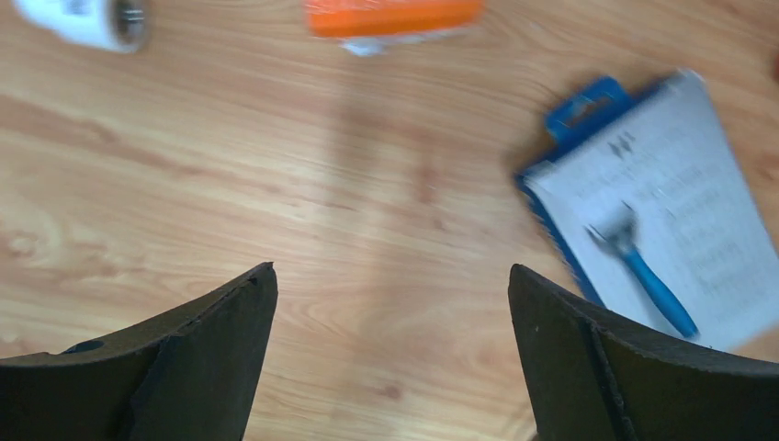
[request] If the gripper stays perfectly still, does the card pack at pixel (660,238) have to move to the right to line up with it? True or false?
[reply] False
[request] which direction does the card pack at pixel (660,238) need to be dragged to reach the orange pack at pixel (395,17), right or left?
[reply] Left
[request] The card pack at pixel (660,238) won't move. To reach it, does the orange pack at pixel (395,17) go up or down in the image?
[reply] Down
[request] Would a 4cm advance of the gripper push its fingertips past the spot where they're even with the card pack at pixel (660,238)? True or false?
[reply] False
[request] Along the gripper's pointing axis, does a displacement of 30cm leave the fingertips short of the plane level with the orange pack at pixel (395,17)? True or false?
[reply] False
